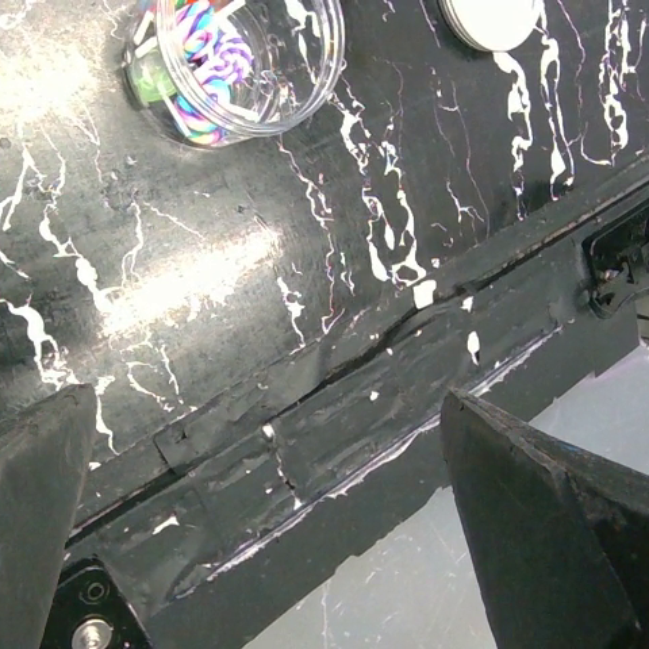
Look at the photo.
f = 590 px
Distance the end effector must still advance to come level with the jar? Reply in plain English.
The jar: 8.0 inches.
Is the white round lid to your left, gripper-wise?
no
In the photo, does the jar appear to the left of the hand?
yes
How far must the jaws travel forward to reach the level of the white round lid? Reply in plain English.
About 12.0 inches, forward only.
